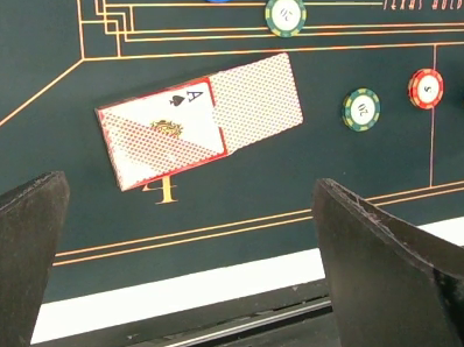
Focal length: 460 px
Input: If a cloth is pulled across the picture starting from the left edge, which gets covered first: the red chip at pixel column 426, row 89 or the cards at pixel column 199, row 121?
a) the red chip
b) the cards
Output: b) the cards
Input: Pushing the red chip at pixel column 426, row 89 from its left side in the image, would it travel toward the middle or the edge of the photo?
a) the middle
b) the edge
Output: b) the edge
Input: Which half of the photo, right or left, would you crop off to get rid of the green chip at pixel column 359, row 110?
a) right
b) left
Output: a) right
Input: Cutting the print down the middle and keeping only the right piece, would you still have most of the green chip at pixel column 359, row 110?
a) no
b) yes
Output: b) yes
